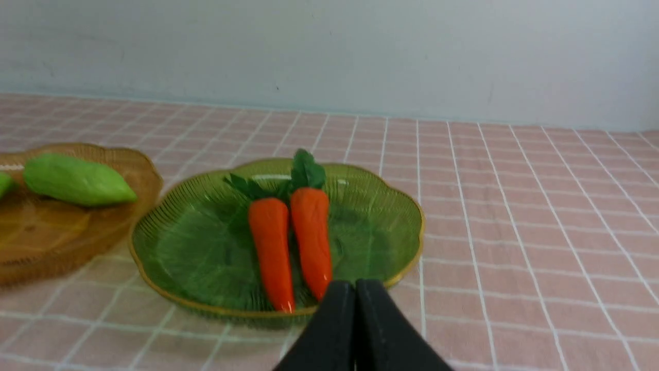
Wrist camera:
**Question:** Okay, how far behind point [165, 125] does point [67, 93] sit? Tell me briefly.
**Answer:** 0.112 m behind.

**Question:** Does point [165, 354] lie beyond 0.15 m of the camera? True or false?
**Answer:** True

**Question:** Which of point [241, 133] and point [641, 218] is at the greater distance from the camera? Answer in a sentence.
**Answer:** It's point [241, 133].

**Question:** Is point [334, 158] more than 1.4 m from where the picture was taken? True or false?
**Answer:** False

